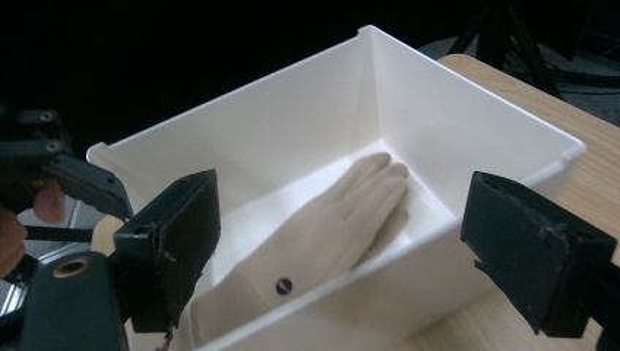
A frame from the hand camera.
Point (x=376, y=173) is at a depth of 31.9 centimeters.
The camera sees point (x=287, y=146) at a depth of 35.2 centimeters.
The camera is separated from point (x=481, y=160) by 23.4 centimeters.
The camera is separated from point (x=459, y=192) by 28.1 centimeters.
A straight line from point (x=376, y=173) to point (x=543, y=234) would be 25.3 centimeters long.
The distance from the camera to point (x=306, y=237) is 29.4 centimeters.
